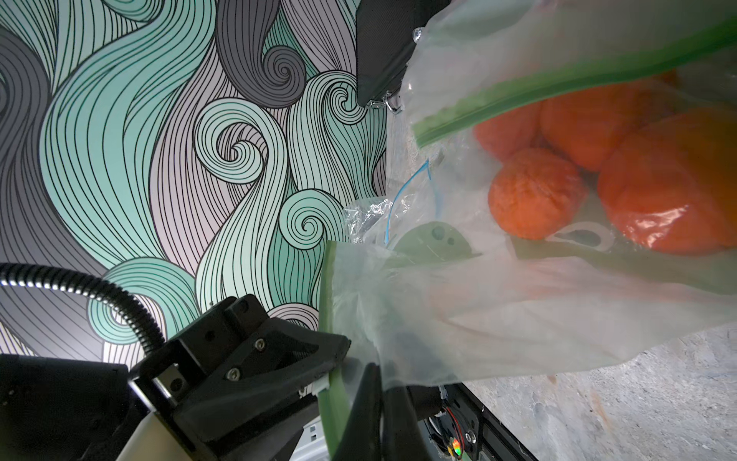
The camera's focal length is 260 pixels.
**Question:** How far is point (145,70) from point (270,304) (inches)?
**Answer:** 20.1 inches

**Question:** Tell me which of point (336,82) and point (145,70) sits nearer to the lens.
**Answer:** point (145,70)

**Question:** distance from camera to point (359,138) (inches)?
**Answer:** 26.7 inches

